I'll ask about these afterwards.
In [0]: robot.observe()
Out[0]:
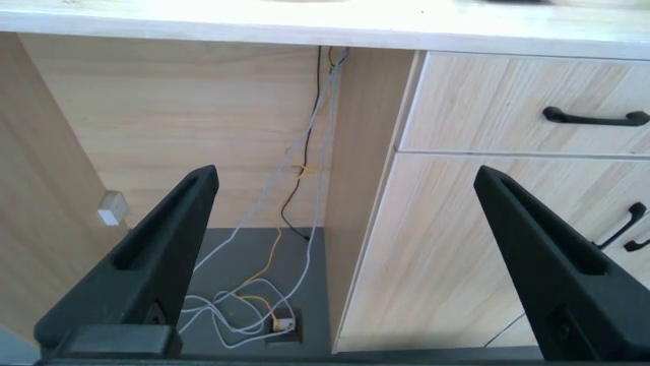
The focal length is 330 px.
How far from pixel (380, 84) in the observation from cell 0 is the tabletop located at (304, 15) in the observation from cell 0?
0.172 metres
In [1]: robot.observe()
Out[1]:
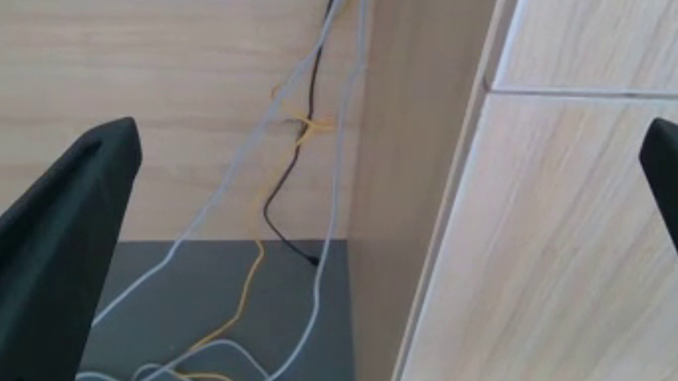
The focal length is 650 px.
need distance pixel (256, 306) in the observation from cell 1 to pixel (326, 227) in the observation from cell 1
0.191 metres
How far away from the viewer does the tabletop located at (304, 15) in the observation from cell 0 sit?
0.335 metres
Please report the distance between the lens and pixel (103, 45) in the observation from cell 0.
0.746 metres
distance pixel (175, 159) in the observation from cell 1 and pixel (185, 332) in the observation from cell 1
0.293 metres
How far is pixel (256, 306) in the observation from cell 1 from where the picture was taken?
1.155 metres
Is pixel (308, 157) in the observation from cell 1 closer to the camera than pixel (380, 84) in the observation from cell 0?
no
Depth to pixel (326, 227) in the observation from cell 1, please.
1.221 metres
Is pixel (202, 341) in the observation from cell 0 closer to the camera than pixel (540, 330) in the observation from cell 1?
no
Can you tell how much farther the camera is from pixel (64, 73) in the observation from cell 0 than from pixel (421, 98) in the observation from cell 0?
0.408 metres
